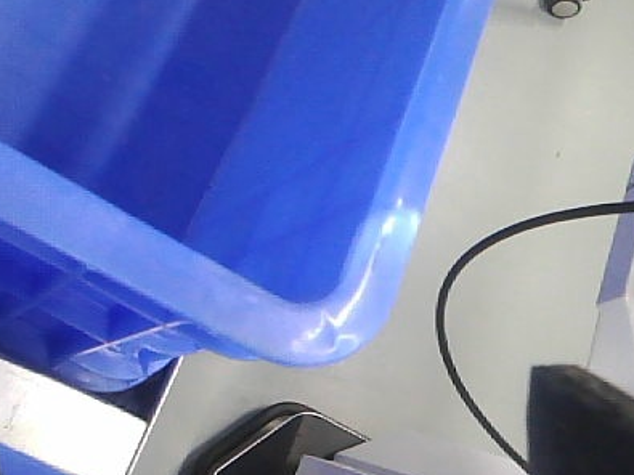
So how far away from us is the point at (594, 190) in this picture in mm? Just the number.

1591

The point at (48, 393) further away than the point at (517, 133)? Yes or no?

No

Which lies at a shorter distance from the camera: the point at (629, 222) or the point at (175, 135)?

point at (175, 135)

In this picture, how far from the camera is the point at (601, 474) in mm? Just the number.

92

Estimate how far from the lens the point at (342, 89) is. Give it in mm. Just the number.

272

